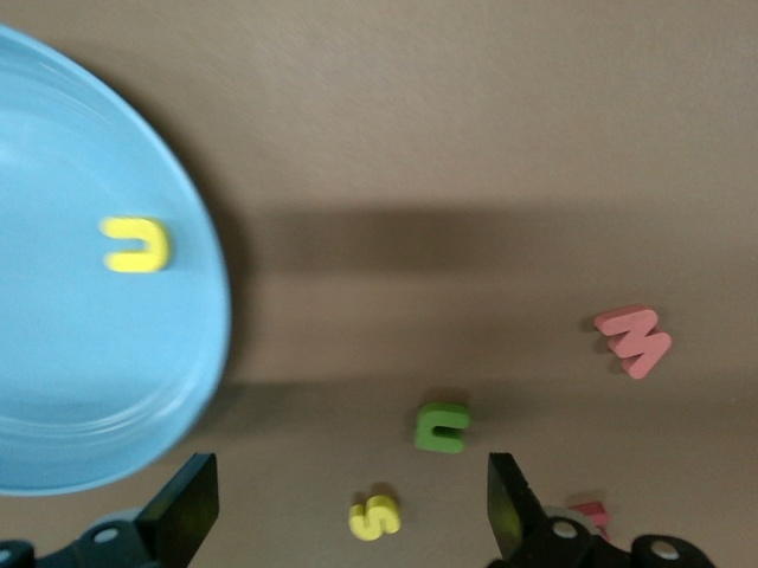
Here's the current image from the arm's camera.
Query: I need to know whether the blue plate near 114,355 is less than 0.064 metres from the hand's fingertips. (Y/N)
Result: N
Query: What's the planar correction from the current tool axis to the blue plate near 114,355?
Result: left by 0.113 metres, up by 0.028 metres
